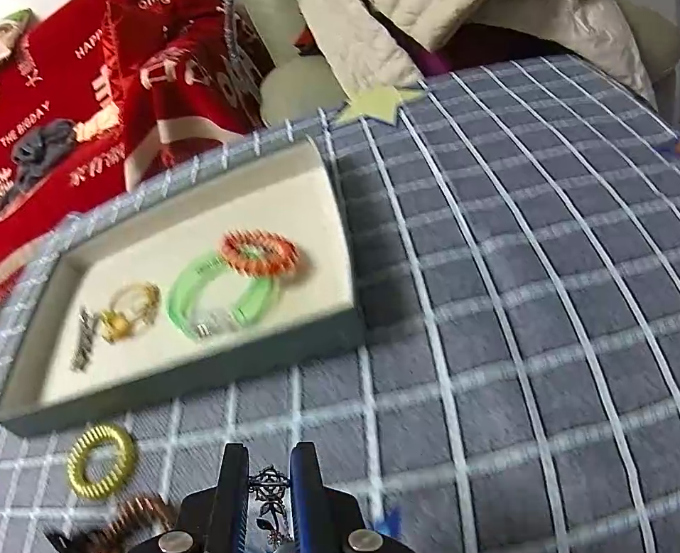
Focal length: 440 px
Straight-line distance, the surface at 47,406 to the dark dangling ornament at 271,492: 8.4 inches.
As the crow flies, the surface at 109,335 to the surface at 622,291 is 13.9 inches.
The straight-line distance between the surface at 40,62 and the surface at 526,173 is 69.7 inches.
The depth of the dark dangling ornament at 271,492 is 4.5 inches.
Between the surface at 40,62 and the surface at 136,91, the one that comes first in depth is the surface at 136,91.
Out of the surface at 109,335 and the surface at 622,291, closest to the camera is the surface at 622,291.
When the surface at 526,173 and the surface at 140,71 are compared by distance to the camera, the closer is the surface at 526,173.
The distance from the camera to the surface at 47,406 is 9.3 inches.
